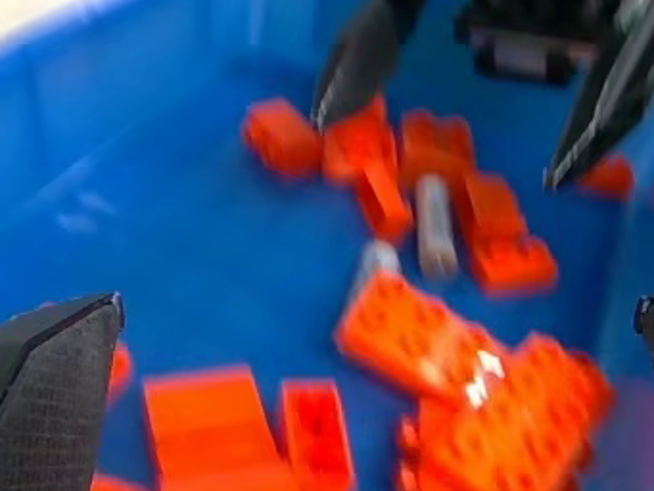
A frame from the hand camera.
Query: Is pixel (413, 415) further back in the scene than pixel (236, 12)? Write 1 for yes and 0 for no.
Result: 0
Query: Need the closer of pixel (52, 116) and pixel (426, 384) to the camera.
Result: pixel (426, 384)
Query: How far away does pixel (246, 365) sit from the point where this was shot (m)? Leave out the unit.
Result: 0.238
Query: From the camera, how far is pixel (37, 75) (m)? Leave out the unit.
Result: 0.255
Query: In three-dimensional space, how far apart are pixel (37, 75) and pixel (413, 415) (m)? Leave out the unit.
Result: 0.167
Query: How far is pixel (81, 467) from me, looking through this camera (m)? Leave out the unit.
Result: 0.085
